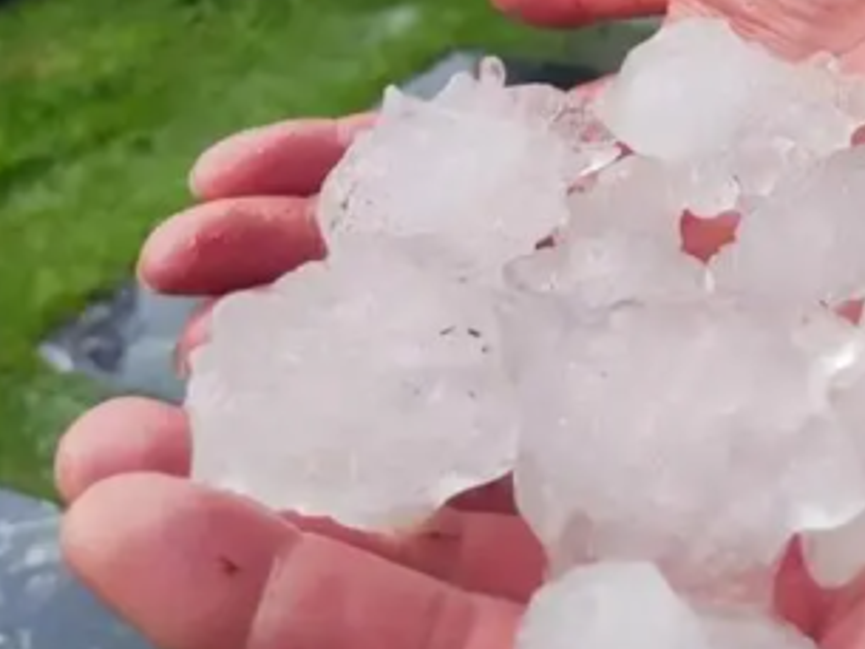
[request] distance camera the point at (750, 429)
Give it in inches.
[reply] approx. 16.1 in
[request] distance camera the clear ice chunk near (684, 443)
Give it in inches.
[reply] approx. 16.0 in
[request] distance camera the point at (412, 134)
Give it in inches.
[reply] approx. 18.9 in
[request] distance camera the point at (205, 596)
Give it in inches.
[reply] approx. 15.0 in
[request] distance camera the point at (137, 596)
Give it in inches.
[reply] approx. 15.1 in
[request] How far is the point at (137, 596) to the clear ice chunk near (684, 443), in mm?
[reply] approx. 80 mm
